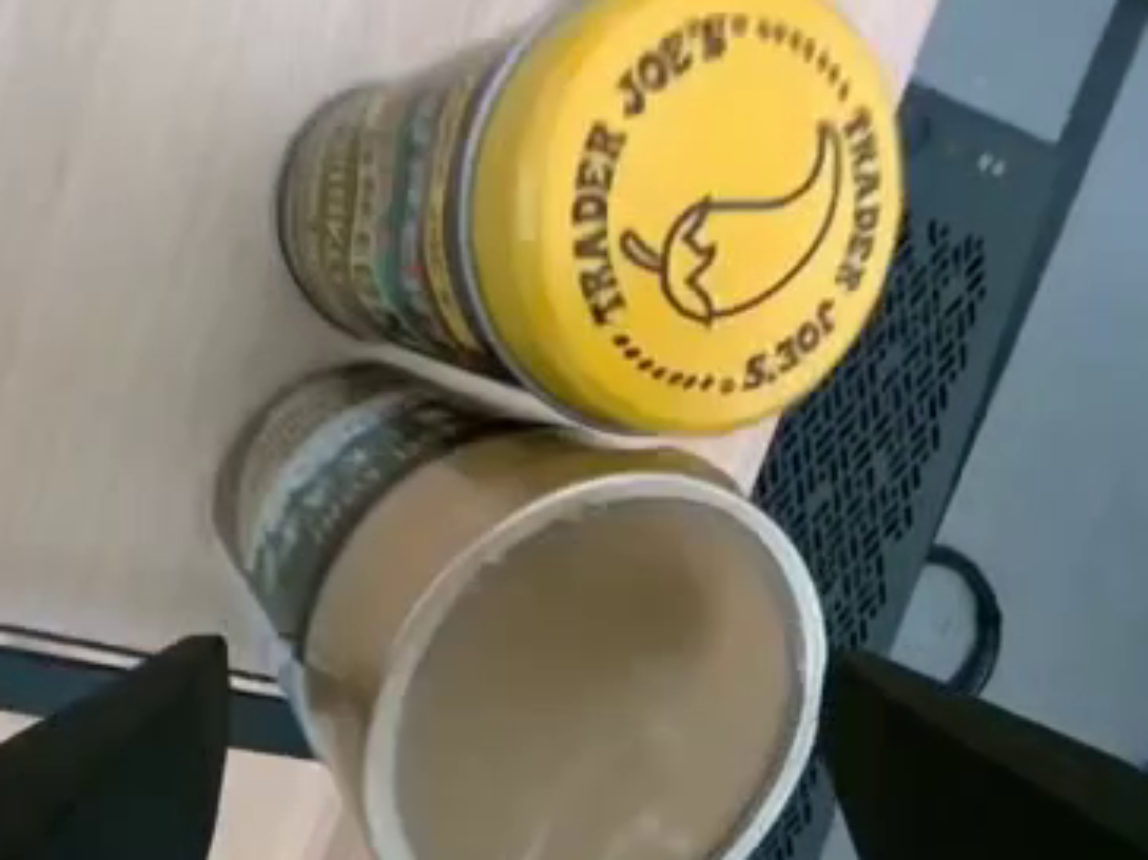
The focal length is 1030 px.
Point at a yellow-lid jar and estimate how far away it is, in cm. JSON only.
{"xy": [684, 172], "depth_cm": 9.7}
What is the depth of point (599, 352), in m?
0.100
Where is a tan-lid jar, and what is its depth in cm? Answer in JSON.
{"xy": [558, 697], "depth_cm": 11.8}
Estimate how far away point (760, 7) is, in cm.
9.7
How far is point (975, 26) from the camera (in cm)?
128.5
